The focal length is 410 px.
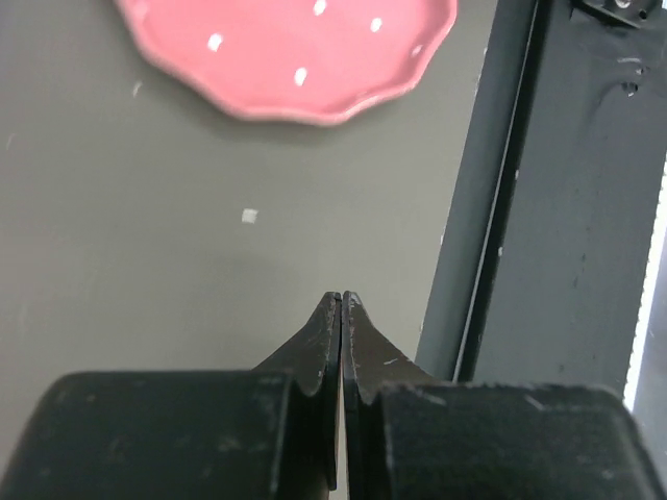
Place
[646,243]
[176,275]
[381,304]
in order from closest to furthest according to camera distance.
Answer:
[176,275] → [381,304] → [646,243]

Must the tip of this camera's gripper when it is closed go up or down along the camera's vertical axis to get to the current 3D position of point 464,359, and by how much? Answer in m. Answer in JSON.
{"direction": "down", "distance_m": 0.050}

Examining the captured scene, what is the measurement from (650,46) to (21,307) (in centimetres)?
43.0

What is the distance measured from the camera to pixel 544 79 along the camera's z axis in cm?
27.7

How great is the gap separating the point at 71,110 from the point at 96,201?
0.158ft

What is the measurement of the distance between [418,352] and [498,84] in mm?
187

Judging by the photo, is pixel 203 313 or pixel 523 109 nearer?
pixel 203 313

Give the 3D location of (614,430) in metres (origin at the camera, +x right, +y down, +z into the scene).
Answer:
(0.021, 0.014, 0.031)

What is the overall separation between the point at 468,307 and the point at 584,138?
14.6 cm

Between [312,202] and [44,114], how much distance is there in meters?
0.144

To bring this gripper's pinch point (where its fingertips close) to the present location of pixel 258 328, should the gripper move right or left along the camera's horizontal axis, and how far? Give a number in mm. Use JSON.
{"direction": "left", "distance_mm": 45}

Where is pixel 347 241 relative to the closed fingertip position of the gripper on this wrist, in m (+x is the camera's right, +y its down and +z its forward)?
(0.004, -0.025, 0.091)

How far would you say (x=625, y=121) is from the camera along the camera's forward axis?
0.287 metres

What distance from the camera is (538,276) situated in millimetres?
269

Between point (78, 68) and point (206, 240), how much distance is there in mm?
109

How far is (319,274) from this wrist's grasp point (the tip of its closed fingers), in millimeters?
88

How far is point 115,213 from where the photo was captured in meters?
0.210

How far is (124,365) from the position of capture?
209mm

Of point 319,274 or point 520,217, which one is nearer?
point 319,274

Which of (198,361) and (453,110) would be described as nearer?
(198,361)

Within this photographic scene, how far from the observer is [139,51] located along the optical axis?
215 mm

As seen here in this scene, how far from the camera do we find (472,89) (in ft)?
0.867

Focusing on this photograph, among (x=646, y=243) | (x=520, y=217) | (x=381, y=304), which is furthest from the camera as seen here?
(x=646, y=243)

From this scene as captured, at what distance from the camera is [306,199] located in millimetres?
235

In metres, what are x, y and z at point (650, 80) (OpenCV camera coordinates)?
(0.225, -0.122, 0.290)

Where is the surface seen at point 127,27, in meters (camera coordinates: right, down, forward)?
(-0.113, -0.119, 0.214)

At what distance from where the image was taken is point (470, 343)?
260mm
